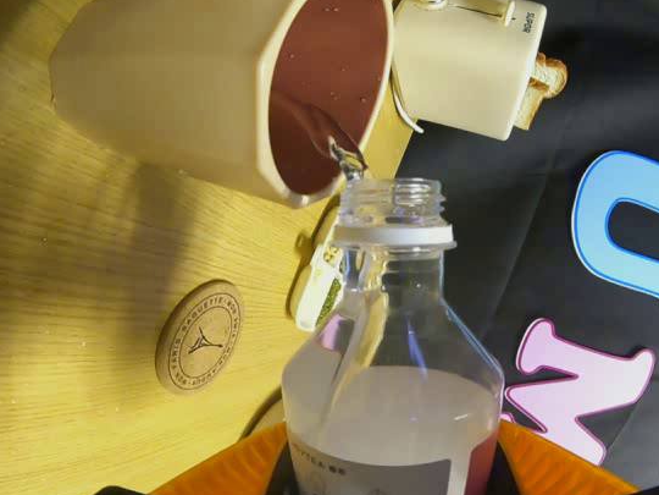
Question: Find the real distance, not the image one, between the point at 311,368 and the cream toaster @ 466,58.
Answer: 356 mm.

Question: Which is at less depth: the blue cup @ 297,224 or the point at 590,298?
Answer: I can't answer that: there isn't a blue cup in the photo.

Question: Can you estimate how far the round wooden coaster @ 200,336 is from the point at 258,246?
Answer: 85 mm.

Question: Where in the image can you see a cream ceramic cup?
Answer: 182,71

